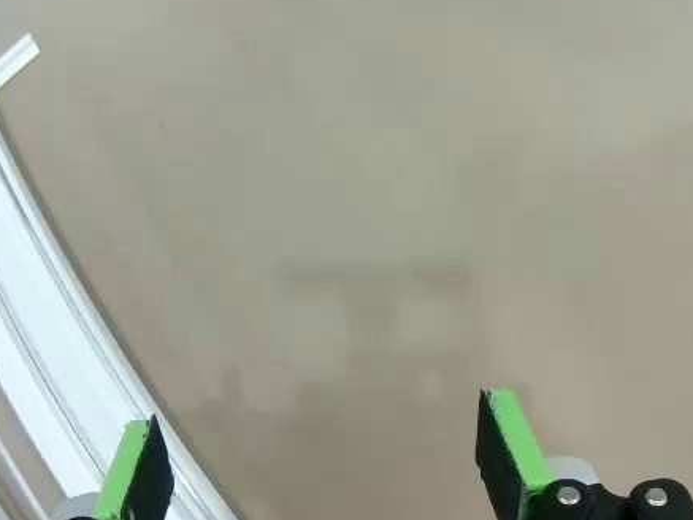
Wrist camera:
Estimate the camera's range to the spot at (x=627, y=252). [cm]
approximately 24.2 cm

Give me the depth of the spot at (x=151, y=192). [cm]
approximately 26.1 cm

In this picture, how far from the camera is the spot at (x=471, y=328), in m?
approximately 0.243 m

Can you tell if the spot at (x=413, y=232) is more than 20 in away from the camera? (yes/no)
no

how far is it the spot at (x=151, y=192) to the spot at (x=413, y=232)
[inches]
approximately 4.9 in

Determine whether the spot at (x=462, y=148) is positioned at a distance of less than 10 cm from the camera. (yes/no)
no

